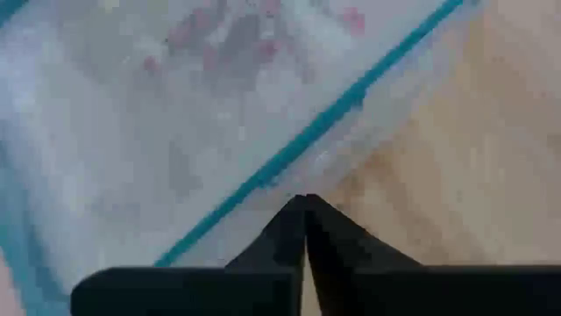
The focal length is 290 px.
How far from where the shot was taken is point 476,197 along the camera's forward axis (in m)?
0.15

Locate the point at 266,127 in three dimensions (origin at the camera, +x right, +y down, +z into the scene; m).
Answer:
(-0.009, -0.020, 0.180)

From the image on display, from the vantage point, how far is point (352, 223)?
0.259ft

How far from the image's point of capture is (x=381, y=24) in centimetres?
18.1

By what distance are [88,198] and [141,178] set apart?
43mm

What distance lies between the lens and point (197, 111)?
0.637 feet

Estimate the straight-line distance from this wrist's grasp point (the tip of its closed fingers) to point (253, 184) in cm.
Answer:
7.0

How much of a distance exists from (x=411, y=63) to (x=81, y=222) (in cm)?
23.9

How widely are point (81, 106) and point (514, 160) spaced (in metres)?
0.29

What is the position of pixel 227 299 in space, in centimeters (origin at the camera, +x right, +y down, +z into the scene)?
(-0.7, 1.7, 3.5)

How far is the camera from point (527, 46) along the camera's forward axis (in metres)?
0.16

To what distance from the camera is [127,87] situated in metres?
0.21

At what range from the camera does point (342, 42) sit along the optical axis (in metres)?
0.18

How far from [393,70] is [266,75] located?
0.08 meters

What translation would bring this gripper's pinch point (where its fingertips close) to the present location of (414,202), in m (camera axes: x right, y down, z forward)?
(0.062, 0.005, 0.045)

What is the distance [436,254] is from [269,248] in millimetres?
121

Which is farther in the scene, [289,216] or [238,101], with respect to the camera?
[238,101]

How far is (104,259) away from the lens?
0.607ft

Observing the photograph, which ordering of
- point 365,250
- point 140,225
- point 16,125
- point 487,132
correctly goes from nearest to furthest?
point 365,250 < point 487,132 < point 140,225 < point 16,125

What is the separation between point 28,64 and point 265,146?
0.23 meters

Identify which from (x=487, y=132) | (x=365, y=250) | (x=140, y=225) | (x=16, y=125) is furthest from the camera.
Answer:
(x=16, y=125)

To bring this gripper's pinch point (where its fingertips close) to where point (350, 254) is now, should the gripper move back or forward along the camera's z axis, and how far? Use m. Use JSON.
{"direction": "back", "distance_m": 0.047}

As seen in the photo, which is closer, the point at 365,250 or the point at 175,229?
the point at 365,250

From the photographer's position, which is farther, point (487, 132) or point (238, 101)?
point (238, 101)

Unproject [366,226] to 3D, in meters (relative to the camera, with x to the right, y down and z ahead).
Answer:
(0.048, 0.037, 0.157)

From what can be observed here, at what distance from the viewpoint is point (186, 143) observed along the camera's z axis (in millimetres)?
189

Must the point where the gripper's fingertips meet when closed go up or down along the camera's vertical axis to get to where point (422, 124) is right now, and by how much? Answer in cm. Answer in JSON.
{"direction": "up", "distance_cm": 3.8}
